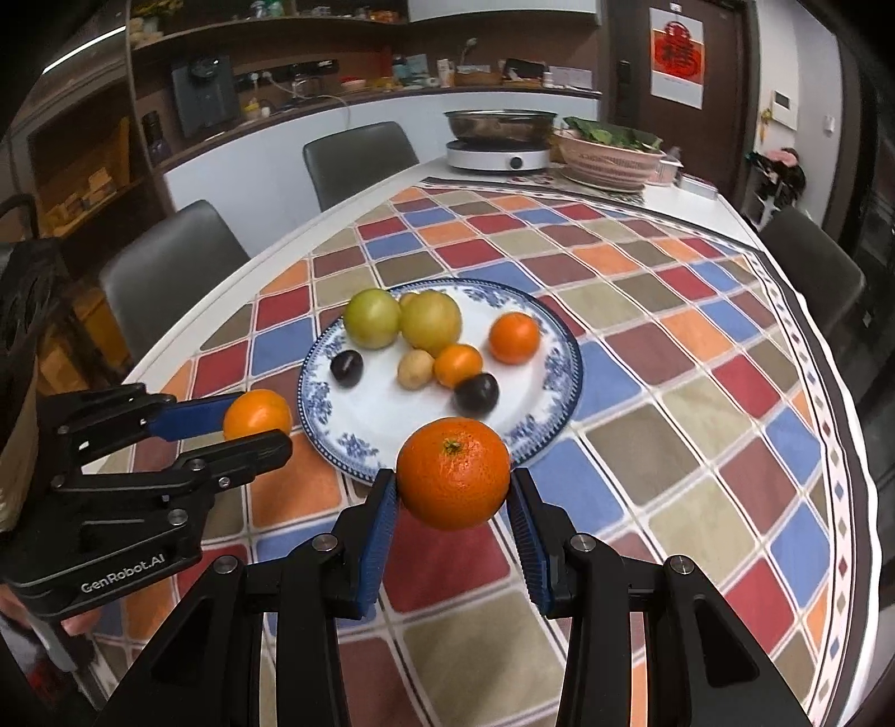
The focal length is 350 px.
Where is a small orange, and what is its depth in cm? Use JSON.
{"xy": [452, 470], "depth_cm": 10.4}
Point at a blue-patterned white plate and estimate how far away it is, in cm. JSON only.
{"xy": [358, 428], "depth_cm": 23.1}
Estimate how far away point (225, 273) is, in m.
0.70
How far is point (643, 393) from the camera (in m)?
0.24
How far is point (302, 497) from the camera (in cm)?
20.4
